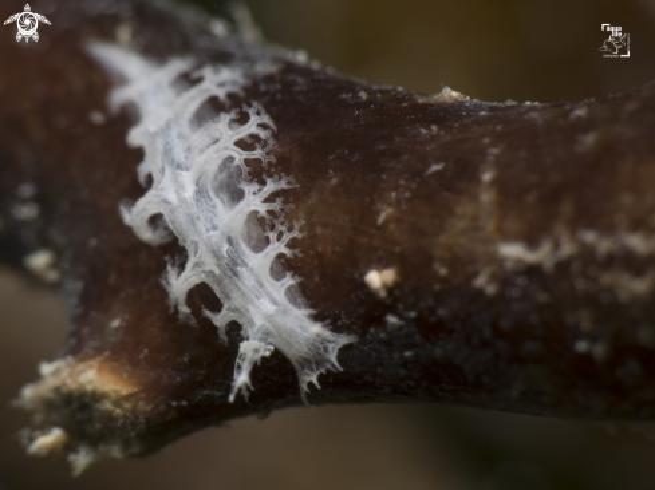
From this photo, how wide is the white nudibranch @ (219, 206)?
~7 mm
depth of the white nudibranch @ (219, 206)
~30 mm
